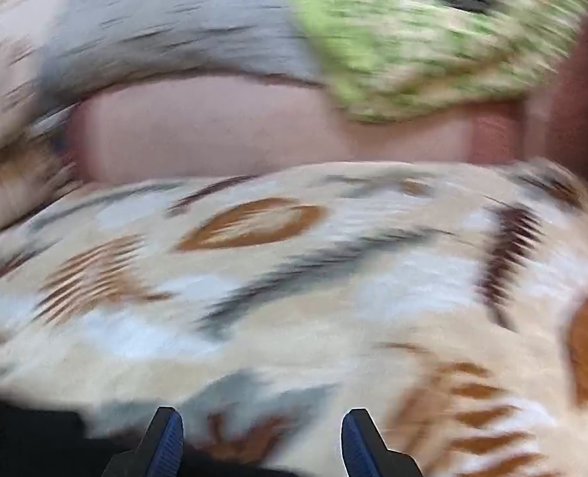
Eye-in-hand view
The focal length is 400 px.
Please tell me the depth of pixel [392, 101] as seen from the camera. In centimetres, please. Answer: Approximately 53.7 centimetres
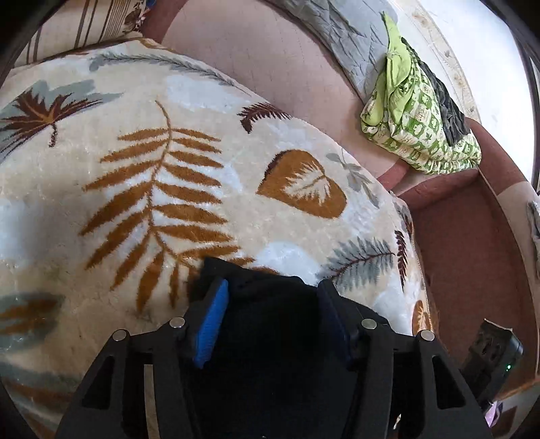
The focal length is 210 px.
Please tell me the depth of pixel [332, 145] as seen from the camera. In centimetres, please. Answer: Approximately 39.4 centimetres
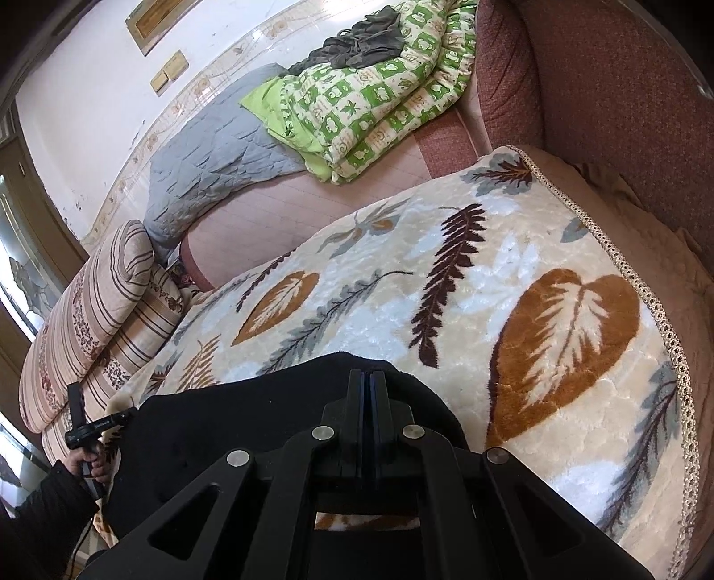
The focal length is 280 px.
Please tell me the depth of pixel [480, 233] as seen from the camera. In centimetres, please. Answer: Approximately 29.1 centimetres
